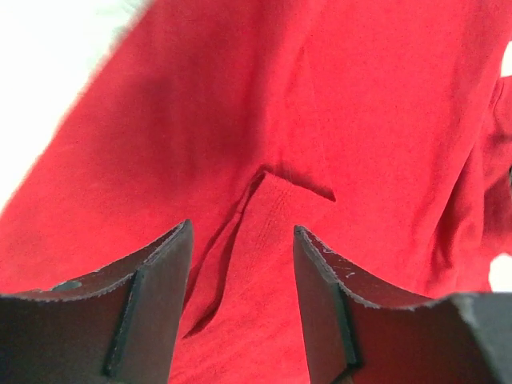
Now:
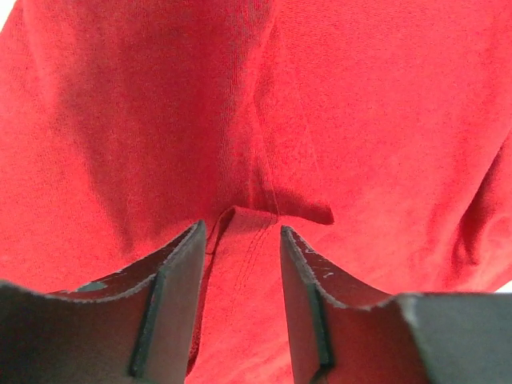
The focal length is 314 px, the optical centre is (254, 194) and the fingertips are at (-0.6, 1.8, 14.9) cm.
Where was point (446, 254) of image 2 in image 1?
[426, 256]
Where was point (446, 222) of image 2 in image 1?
[425, 225]
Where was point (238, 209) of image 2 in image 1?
[267, 174]
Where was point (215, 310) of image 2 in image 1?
[238, 264]
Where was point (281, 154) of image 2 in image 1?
[298, 141]
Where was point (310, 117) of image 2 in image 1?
[321, 115]
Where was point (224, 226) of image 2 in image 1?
[253, 190]
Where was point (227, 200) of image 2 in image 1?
[257, 168]
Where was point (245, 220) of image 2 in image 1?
[269, 187]
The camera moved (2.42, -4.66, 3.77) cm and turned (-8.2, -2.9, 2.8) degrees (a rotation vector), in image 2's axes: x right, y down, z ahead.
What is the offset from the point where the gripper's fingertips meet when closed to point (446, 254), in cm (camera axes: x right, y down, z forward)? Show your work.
Match in image 1: (426, 256)
Lens distortion: small
With the camera's turn undone = (426, 256) rotated by (8.2, 2.9, -2.8) degrees = (446, 203)
Shift in y = 203 - 254 = -51 px
Pixels from centre = 203 - 194 = 9 px
Depth = (focal length × move down - pixels from centre × move ahead) / shift = (314 × (-4.66) - 9 × 3.77) / (-51) = (-1463.24 - 33.93) / (-51) = -1497.17 / (-51) = 29.4 cm
Right of the camera ≈ 18.1 cm
Down from the camera ≈ 5.7 cm
From the fingertips = (right, down, depth) - fingertips = (18.1, 5.7, 29.4) - (-0.6, 1.8, 14.9) = (18.7, 3.9, 14.5) cm
Between the fingers? no
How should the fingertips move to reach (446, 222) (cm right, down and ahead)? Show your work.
Match in image 1: (425, 225)
Lens distortion: small
With the camera's turn undone = (425, 225) rotated by (8.2, 2.9, -2.8) degrees = (446, 171)
Shift in y = 171 - 222 = -51 px
Pixels from centre = 171 - 194 = -23 px
Depth = (focal length × move down - pixels from centre × move ahead) / shift = (314 × (-4.66) - (-23) × 3.77) / (-51) = (-1463.24 - (-86.71)) / (-51) = -1376.53 / (-51) = 27.0 cm
Right of the camera ≈ 16.7 cm
Down from the camera ≈ 2.5 cm
From the fingertips = (right, down, depth) - fingertips = (16.7, 2.5, 27.0) - (-0.6, 1.8, 14.9) = (17.3, 0.7, 12.1) cm
Between the fingers? no
